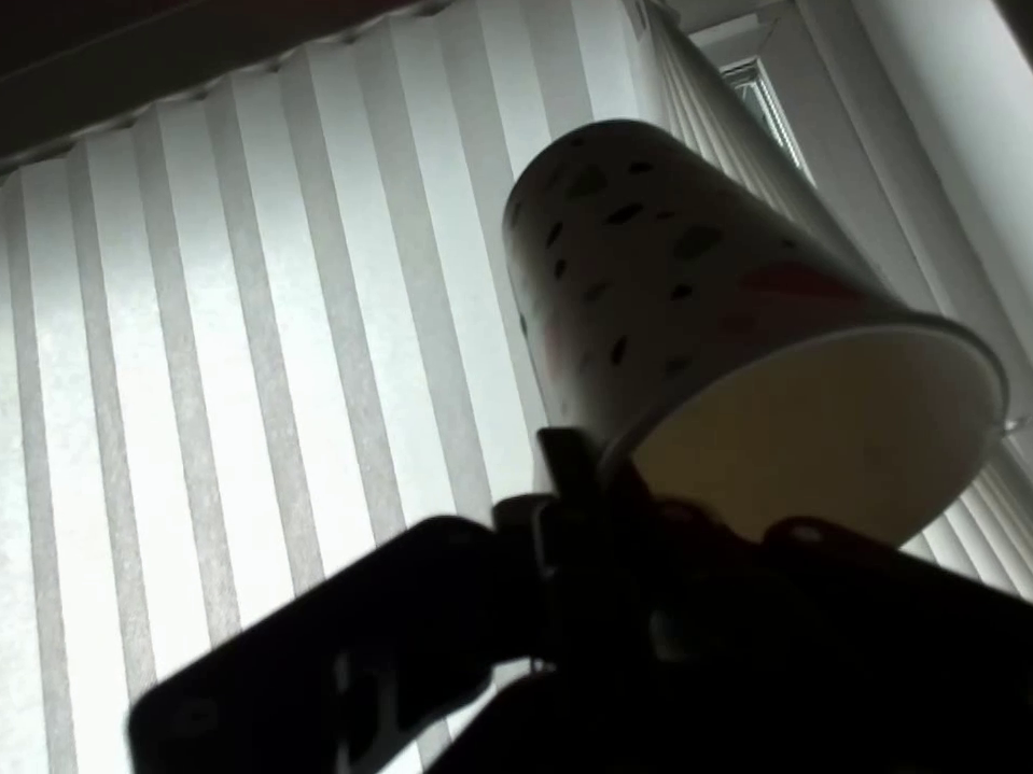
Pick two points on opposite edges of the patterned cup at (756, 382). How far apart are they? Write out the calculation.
True span ≈ 12.4 cm
Endpoints: (505, 222), (947, 504)
Span in the image = sqrt((947 - 505)^2 + (504 - 222)^2) = 524 px
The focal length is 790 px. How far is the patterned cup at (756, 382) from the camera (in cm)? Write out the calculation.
Distance from the camera = focal length * true span / span in the image = 790 * 12.4 / 524 = 18.7 cm
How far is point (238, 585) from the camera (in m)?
0.475
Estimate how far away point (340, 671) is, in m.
0.093
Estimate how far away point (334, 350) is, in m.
0.490
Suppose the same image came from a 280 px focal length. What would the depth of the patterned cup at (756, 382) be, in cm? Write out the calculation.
Distance from the camera = focal length * true span / span in the image = 280 * 12.4 / 524 = 6.6 cm
